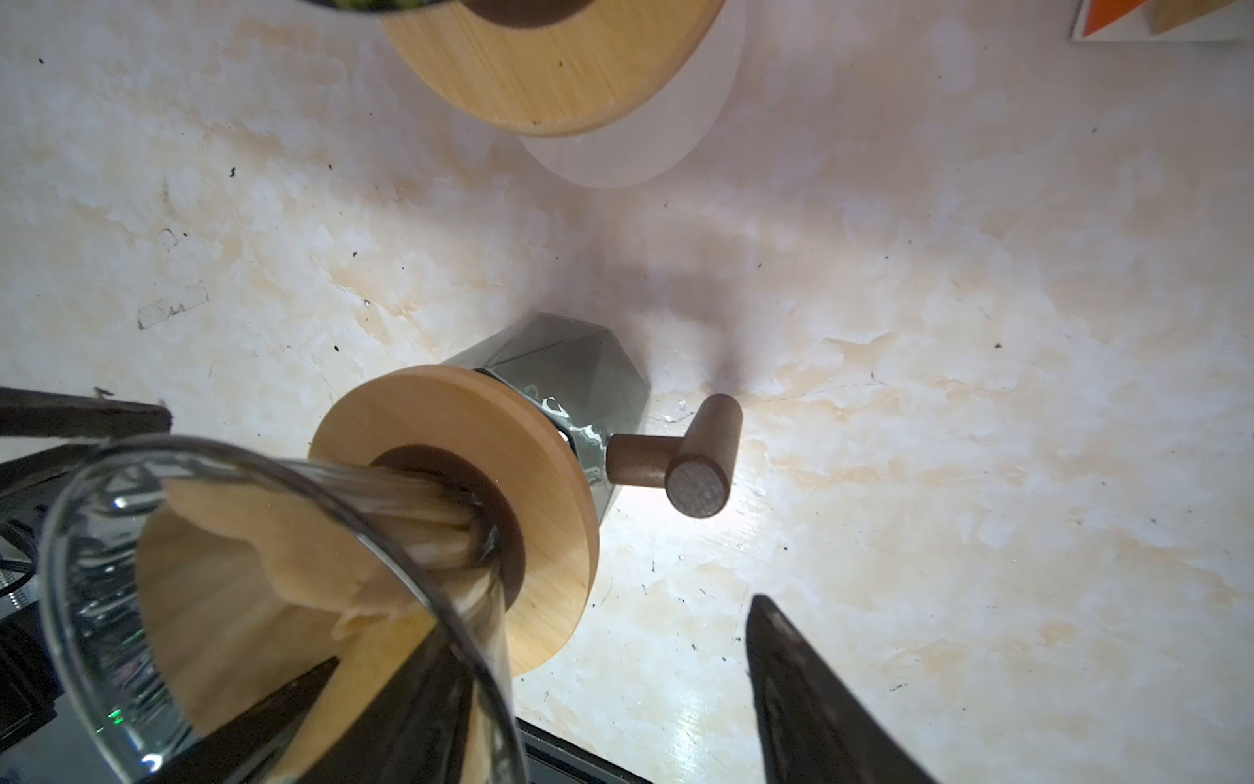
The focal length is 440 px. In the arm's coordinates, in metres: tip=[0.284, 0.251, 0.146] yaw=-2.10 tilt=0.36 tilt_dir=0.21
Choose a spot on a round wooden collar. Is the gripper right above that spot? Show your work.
Round wooden collar: pixel (467, 420)
Spot straight below the gripper: (671, 422)
Offset right in the picture ≈ -0.048 m
Offset up in the picture ≈ 0.030 m
Picture right, in the arm's axes = (cos(yaw), sin(yaw)) = (cos(-2.10), sin(-2.10)) = (-0.505, -0.863)
Picture up, in the arm's axes = (-sin(yaw), cos(yaw)) = (0.863, -0.505)
Move = offset right · picture right + offset up · picture up = -0.048 · (-0.505, -0.863) + 0.030 · (0.863, -0.505) = (0.050, 0.026) m
Target = tip + move = (0.284, 0.251) + (0.050, 0.026) = (0.334, 0.277) m
Length of the move = √(0.050² + 0.026²) = 0.056 m
Lined up (within 0.02 m)? 0.056 ≥ 0.02, so no
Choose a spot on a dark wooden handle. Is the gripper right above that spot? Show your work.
Dark wooden handle: pixel (693, 468)
Spot straight below the gripper: (671, 422)
Offset right in the picture ≈ 0.016 m
Offset up in the picture ≈ 0.016 m, after correcting for the viewing angle (in raw pixels, the point is below the landing spot)
Picture right, in the arm's axes = (cos(yaw), sin(yaw)) = (cos(-2.10), sin(-2.10)) = (-0.505, -0.863)
Picture up, in the arm's axes = (-sin(yaw), cos(yaw)) = (0.863, -0.505)
Move = offset right · picture right + offset up · picture up = 0.016 · (-0.505, -0.863) + 0.016 · (0.863, -0.505) = (0.006, -0.022) m
Target = tip + move = (0.284, 0.251) + (0.006, -0.022) = (0.290, 0.229) m
Length of the move = √(0.006² + (-0.022)²) = 0.023 m
Lined up (within 0.02 m)? 0.023 ≥ 0.02, so no
